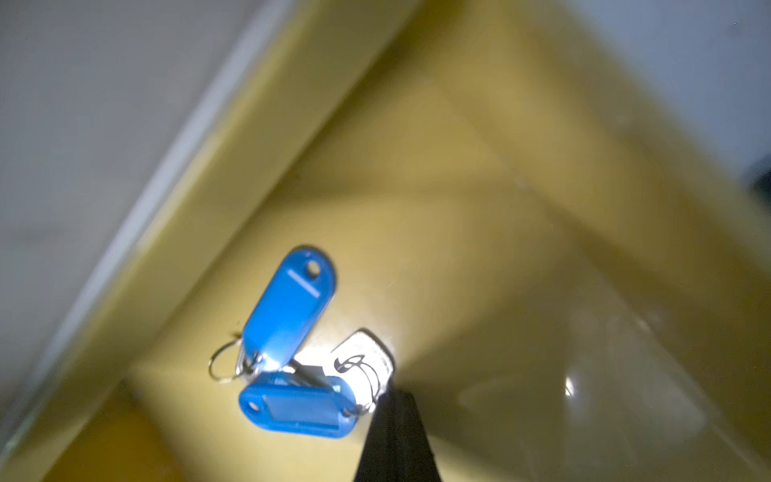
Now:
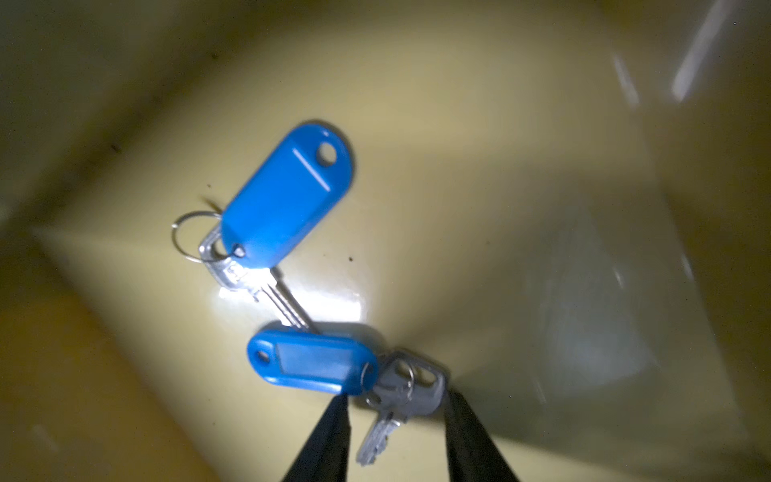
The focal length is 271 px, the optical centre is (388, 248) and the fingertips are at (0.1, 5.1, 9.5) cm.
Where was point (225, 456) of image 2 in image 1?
out of view
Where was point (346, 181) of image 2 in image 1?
[330, 285]
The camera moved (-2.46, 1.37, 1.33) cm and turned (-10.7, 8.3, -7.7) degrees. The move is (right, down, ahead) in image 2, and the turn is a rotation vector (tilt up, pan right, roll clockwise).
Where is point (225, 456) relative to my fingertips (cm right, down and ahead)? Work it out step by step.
Match in image 1: out of view, so can't triangulate
Estimated depth ≈ 12.4 cm
Right of the camera ≈ -7.5 cm
Down from the camera ≈ 8.9 cm
Offset = (right, down, depth) - fingertips = (-7.5, 8.9, 12.4) - (0.1, 5.1, 9.5) = (-7.6, 3.8, 2.9) cm
Between the fingers? no
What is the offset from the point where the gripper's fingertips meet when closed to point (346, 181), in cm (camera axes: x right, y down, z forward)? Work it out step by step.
Match in image 1: (330, 285)
Lens distortion: small
Corrected for the turn = (330, 285) rotated by (10.7, -8.3, 7.7) degrees = (287, 224)
Parallax in x = 287 - 346 = -59 px
Pixels from centre = 287 - 388 = -101 px
Depth = (focal length · move right - pixels from centre · move ahead) / parallax = (271 · (-2.46) - (-101) · 1.33) / (-59) = (-666.66 - (-134.33)) / (-59) = -532.33 / (-59) = 9.0 cm
Right of the camera = (x - centre x) · depth / focal length = (346 - 388) · 9.0 / 271 = -1.4 cm
Down from the camera = (y - centre y) · depth / focal length = (181 - 248) · 9.0 / 271 = -2.2 cm
Offset = (right, down, depth) - fingertips = (-1.4, -2.2, 9.0) - (0.1, 5.1, 9.5) = (-1.5, -7.3, -0.5) cm
Between the fingers? no
